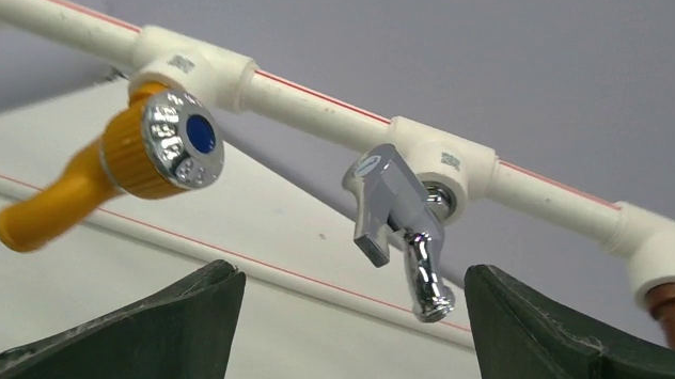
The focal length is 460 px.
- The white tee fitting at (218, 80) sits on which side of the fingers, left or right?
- With respect to the fingers, the white tee fitting at (218, 80) is located on the left.
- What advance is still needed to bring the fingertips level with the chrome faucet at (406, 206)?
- Along the tool axis, the chrome faucet at (406, 206) sits beyond the tool tip by 51mm.
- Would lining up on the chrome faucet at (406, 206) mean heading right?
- Yes.
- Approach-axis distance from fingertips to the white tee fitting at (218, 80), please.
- Along the gripper's pointing direction, the white tee fitting at (218, 80) lies ahead of the fingertips by 133mm.
